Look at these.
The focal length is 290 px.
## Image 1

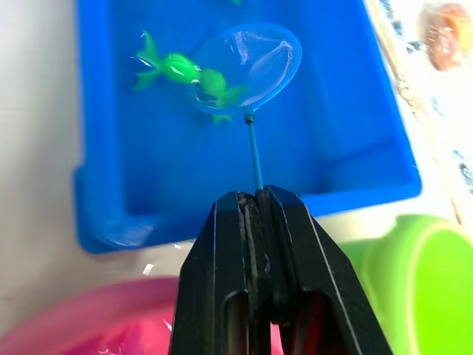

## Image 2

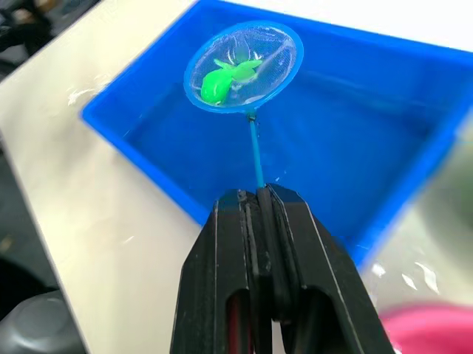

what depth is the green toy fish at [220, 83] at 0.187 meters.
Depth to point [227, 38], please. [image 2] 0.196 meters.
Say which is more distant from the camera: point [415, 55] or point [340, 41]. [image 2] Point [340, 41].
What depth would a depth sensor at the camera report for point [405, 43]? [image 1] 0.388 meters.
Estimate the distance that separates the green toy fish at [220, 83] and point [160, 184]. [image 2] 0.086 meters.
